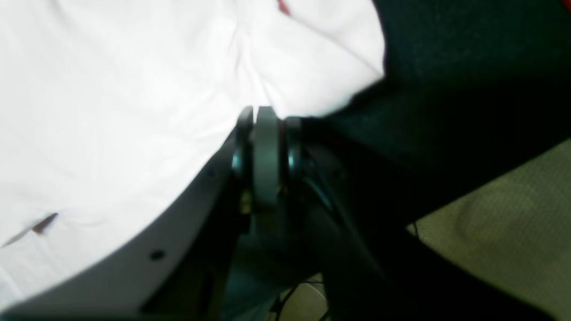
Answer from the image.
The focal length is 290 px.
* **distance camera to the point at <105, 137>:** 0.173 m
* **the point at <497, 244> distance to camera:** 0.791 m
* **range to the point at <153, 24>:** 0.145 m
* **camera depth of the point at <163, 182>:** 0.167 m
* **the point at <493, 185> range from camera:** 0.751 m
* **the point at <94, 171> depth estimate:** 0.181 m
